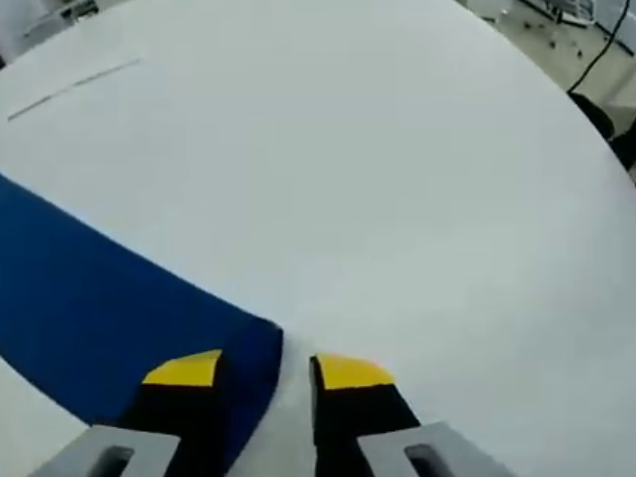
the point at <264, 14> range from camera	34.0cm
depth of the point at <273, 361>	12.1cm
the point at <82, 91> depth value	30.0cm
